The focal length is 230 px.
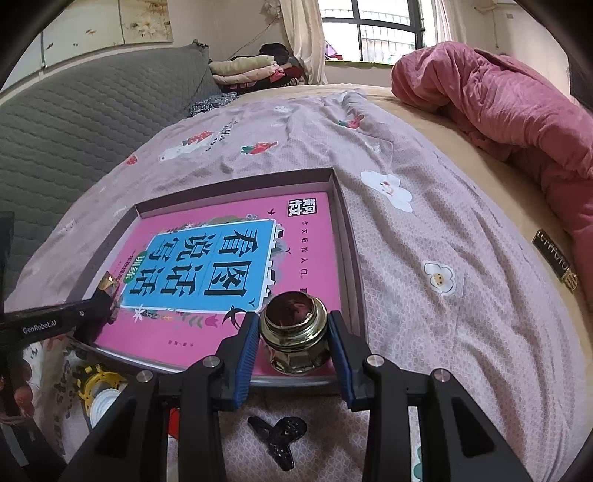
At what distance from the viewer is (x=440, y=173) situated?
0.248 metres

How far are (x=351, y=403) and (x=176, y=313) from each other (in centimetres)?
16.0

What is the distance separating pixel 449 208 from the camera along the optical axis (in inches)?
8.30

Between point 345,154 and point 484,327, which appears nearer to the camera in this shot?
point 484,327

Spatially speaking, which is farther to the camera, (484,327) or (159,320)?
(159,320)

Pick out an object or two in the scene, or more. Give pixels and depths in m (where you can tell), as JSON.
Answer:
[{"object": "box", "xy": [348, 241], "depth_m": 0.171}, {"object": "yellow ring", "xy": [95, 379]}, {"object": "brass fitting", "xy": [295, 339], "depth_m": 0.104}, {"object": "grey padded headboard", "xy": [74, 130]}, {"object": "pink quilt", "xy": [500, 104]}]

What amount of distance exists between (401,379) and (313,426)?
0.079 m

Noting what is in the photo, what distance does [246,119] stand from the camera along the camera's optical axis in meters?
0.577

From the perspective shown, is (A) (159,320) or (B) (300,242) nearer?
(A) (159,320)

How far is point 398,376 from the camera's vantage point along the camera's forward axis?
0.214 feet

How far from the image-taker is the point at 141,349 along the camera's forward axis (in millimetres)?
148

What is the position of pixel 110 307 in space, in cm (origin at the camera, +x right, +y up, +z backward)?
(-19.4, -5.0, -17.8)

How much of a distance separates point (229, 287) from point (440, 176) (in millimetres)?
290

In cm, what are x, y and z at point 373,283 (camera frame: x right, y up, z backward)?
(6.1, -1.9, -16.9)

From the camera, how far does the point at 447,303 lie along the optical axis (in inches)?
5.99

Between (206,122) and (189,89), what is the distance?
76.9 centimetres

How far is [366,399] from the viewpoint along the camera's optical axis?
62 mm

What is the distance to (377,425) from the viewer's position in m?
0.047
